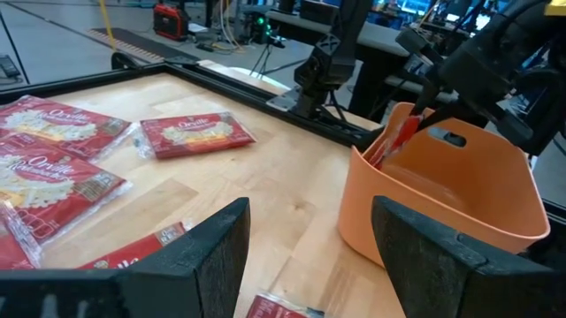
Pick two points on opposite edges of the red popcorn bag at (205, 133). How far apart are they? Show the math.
Actual span ≈ 17.4 cm
Edges: (135, 141), (246, 129)
Span in the image = √((246 - 135)² + (141 - 129)²) = 112 px
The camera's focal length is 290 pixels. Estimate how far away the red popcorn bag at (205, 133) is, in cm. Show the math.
Distance = focal length × actual span / span in the image = 290 × 17.4 / 112 = 45.1 cm
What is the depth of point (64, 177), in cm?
31.5
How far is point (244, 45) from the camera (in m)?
4.637
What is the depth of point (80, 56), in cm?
278.7
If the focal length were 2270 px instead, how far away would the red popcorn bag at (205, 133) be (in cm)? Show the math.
Distance = focal length × actual span / span in the image = 2270 × 17.4 / 112 = 352.7 cm
